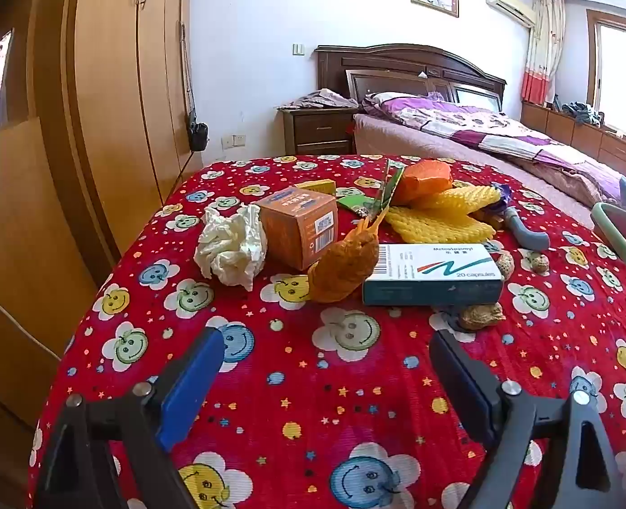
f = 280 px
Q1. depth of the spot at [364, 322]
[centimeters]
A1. About 16.1cm from the camera.

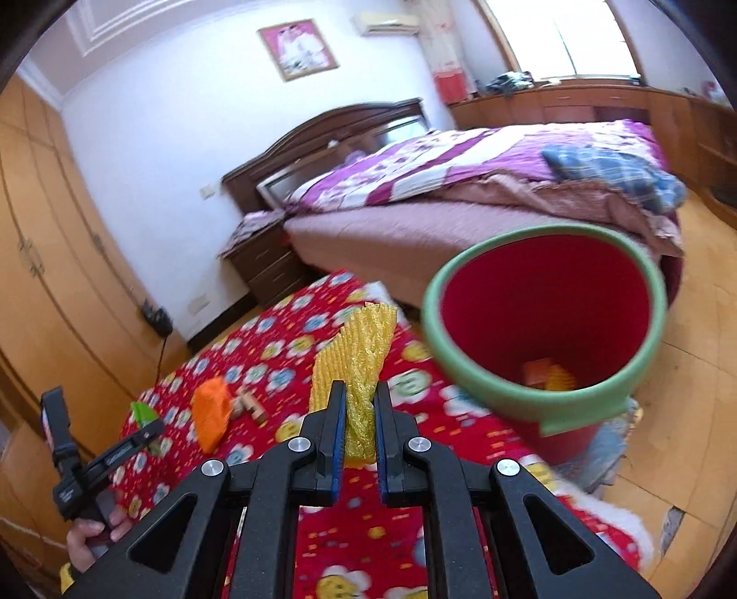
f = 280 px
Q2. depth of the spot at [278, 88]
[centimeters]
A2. About 167.4cm from the camera.

